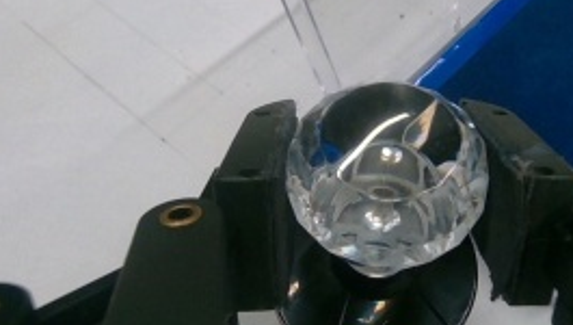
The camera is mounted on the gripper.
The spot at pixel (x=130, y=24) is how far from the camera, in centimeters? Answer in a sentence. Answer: Seen from the camera, the spot at pixel (x=130, y=24) lies at a depth of 22.8 cm.
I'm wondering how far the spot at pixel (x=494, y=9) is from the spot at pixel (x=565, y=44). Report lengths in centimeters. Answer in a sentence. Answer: A string stretched from the spot at pixel (x=565, y=44) to the spot at pixel (x=494, y=9) would measure 3.1 cm.
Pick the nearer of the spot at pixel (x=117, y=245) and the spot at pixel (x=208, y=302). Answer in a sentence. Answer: Between the spot at pixel (x=208, y=302) and the spot at pixel (x=117, y=245), the nearer to the camera turns out to be the spot at pixel (x=208, y=302).
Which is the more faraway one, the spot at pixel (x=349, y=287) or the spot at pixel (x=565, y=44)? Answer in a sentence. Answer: Between the spot at pixel (x=349, y=287) and the spot at pixel (x=565, y=44), the object deeper in the scene is the spot at pixel (x=565, y=44).
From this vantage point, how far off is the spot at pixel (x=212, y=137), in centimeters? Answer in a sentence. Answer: The distance between the camera and the spot at pixel (x=212, y=137) comes out to 18.8 cm.
